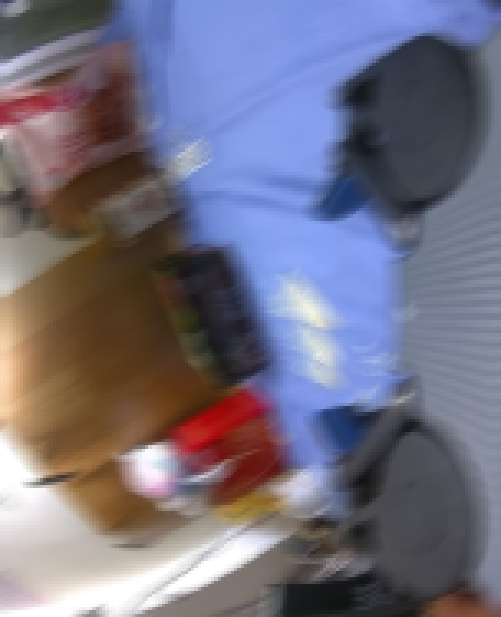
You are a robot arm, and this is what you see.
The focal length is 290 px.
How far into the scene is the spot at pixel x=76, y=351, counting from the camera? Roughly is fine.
approximately 462 mm
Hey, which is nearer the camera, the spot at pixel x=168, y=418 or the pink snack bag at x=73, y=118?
the pink snack bag at x=73, y=118
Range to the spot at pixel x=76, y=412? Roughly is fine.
approximately 477 mm
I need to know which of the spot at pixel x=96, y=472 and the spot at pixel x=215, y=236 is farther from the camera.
the spot at pixel x=96, y=472
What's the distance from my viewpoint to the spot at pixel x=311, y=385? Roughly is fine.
approximately 340 mm
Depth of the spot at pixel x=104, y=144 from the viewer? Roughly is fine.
approximately 353 mm
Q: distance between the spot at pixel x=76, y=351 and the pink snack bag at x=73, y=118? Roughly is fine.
approximately 399 mm
